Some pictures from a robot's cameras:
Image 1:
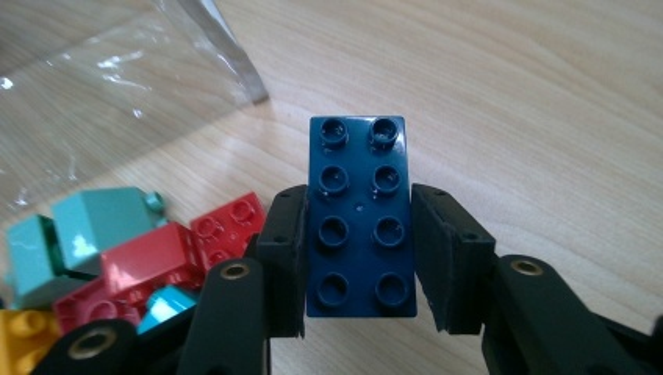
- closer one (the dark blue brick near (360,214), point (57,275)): The dark blue brick near (360,214).
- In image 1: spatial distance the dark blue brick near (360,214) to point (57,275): 12.3 cm.
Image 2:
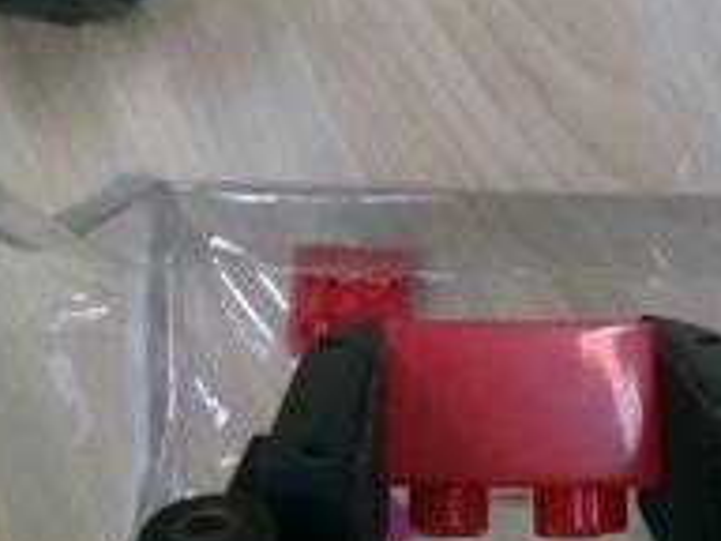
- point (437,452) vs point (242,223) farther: Point (242,223).
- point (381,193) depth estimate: 24.3 cm.
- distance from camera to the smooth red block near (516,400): 9.3 cm.
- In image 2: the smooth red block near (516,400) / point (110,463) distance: 19.4 cm.
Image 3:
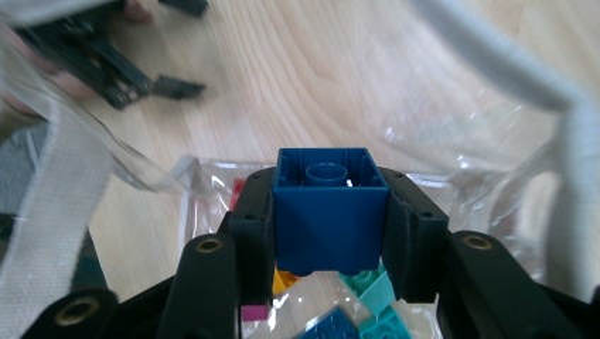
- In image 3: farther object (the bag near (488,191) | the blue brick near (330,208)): The bag.
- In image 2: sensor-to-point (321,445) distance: 7.6 cm.
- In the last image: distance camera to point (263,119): 27.3 cm.
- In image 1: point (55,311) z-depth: 14.1 cm.
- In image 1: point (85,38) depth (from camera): 22.3 cm.
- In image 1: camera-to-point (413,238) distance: 9.7 cm.
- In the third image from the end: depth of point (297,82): 19.5 cm.
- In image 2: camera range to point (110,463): 25.6 cm.
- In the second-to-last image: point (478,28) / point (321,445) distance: 19.0 cm.
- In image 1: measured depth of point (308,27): 21.1 cm.
